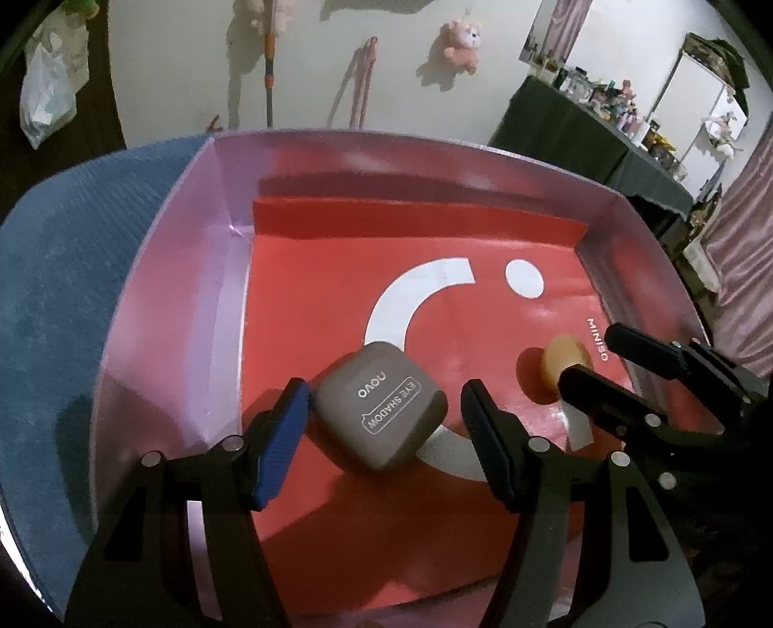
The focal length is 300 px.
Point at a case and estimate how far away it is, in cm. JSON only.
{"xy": [382, 411], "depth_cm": 11.0}
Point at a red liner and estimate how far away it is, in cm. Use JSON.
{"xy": [309, 300], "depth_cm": 15.4}
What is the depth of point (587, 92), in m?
0.864
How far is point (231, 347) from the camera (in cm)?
13.2
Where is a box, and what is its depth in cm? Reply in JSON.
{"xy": [160, 309], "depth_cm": 8.4}
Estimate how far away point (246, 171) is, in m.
0.138
